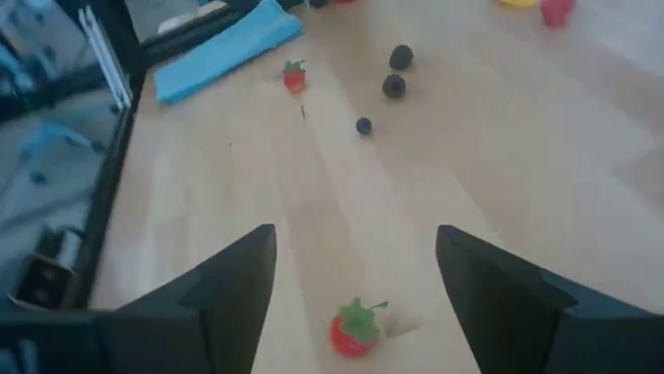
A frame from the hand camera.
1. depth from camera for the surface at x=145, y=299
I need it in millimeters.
62
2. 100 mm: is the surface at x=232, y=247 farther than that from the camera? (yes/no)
No
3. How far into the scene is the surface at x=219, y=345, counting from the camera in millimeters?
62
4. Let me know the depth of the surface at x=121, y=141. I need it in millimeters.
439
